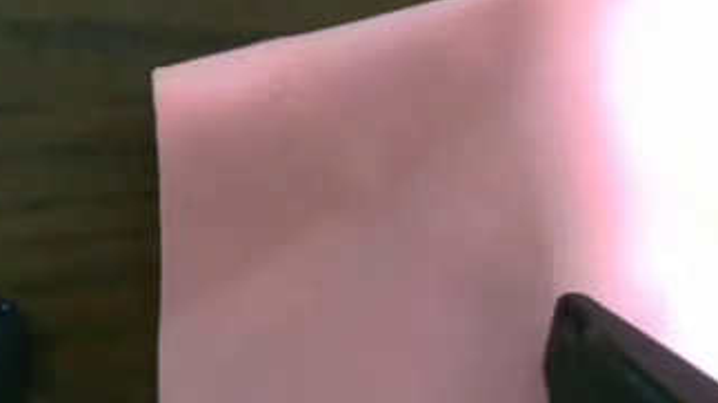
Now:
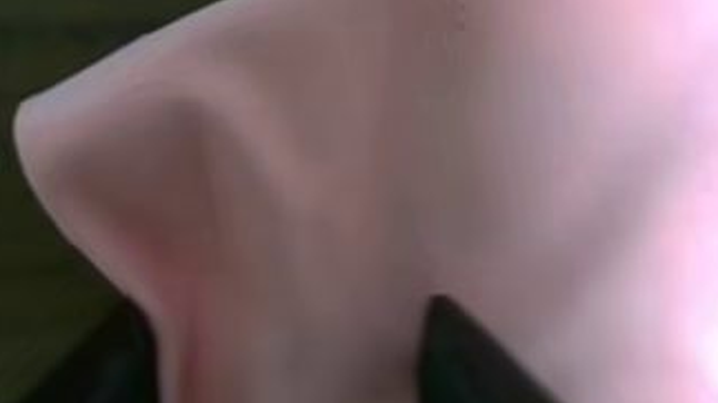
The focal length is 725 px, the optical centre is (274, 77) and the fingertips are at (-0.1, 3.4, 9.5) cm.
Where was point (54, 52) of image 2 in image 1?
[174, 52]
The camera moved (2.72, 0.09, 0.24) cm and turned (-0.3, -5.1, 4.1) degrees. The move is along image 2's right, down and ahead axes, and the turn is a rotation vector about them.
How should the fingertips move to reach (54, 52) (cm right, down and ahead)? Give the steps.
Match in image 1: (174, 52)
Lens distortion: small
Corrected for the turn = (174, 52) rotated by (0.3, 5.1, -4.1) degrees = (237, 53)
Disparity in x = 237 − 54 = 183 px
Pixels from centre = 237 − 274 = -37 px
Depth = (focal length × move right − pixels from centre × move ahead) ÷ disparity = (725 × 2.72 − (-37) × 0.24) ÷ 183 = (1972 − (-8.88)) ÷ 183 = 1980.88 ÷ 183 = 10.8 cm
Right of the camera = (x − centre x) × depth ÷ focal length = (54 − 274) × 10.8 ÷ 725 = -3.3 cm
Down from the camera = (y − centre y) × depth ÷ focal length = (52 − 77) × 10.8 ÷ 725 = -0.4 cm
Offset = (right, down, depth) − fingertips = (-3.3, -0.4, 10.8) − (-0.1, 3.4, 9.5) = (-3.2, -3.8, 1.3) cm
If I closed now, would that point be between the fingertips? no
